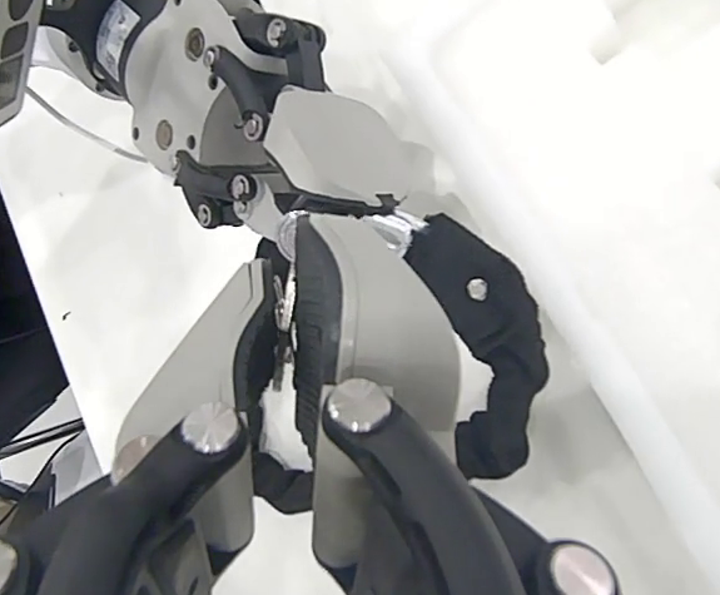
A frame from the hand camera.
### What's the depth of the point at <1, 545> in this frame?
70 millimeters

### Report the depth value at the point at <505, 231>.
251 millimeters

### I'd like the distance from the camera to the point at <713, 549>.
216 millimeters

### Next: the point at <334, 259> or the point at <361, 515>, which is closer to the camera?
The point at <361, 515>

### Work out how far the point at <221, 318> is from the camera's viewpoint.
109 millimeters

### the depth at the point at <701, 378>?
221 millimeters

